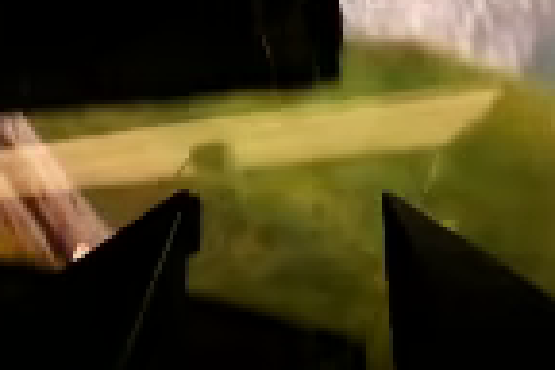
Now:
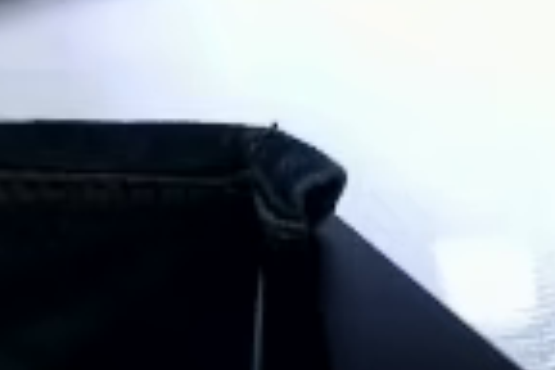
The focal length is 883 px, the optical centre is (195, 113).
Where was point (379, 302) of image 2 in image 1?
on the gripper
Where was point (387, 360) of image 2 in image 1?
on the gripper
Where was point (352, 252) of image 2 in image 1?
on the gripper
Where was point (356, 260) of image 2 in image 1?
on the gripper
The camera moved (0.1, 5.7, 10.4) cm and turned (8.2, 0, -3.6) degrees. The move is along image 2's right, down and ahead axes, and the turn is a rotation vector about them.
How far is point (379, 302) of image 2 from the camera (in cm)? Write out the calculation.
Same point in image 1: it moves with the camera, so can't triangulate
Estimated depth ≈ 11.6 cm
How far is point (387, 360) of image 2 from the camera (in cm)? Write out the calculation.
Same point in image 1: it moves with the camera, so can't triangulate
Estimated depth ≈ 10.2 cm
